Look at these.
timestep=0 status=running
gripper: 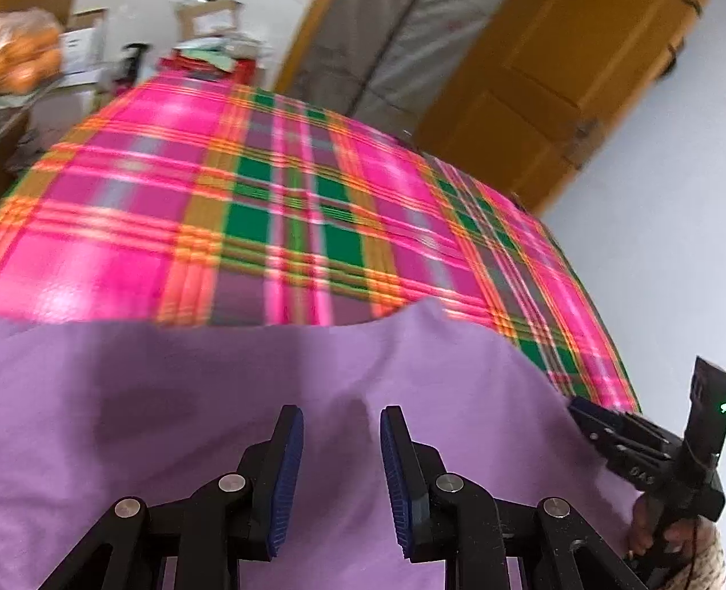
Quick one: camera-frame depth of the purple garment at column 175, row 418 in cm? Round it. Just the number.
12

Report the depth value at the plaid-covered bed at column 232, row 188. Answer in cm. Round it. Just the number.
26

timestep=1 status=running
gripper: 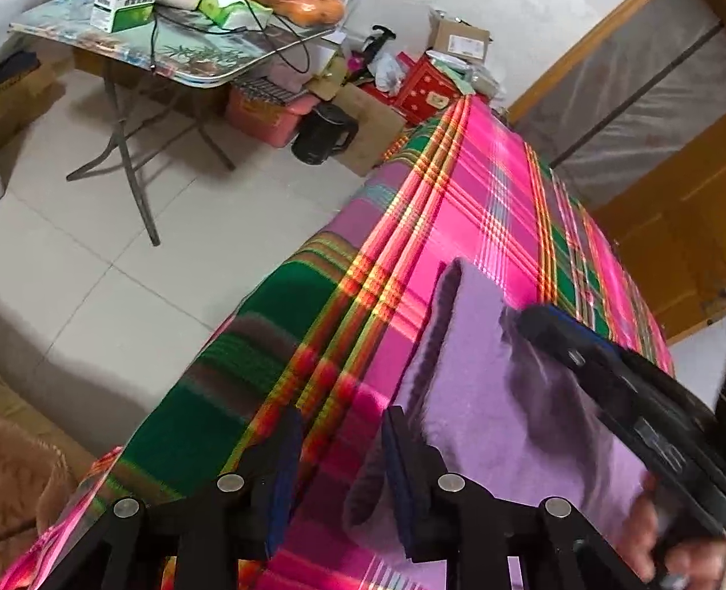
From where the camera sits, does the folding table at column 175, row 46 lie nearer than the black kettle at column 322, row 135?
yes

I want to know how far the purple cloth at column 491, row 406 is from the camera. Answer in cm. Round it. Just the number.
16

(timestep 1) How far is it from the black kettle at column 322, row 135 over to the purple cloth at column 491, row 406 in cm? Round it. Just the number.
123

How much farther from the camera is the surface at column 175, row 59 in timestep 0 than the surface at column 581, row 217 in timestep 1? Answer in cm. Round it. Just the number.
37

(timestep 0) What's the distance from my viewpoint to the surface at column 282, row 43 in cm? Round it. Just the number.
111

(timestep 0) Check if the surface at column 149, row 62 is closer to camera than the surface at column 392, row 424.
no

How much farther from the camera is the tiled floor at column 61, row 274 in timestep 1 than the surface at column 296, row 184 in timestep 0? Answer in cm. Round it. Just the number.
34

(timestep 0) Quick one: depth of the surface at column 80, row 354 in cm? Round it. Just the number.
11

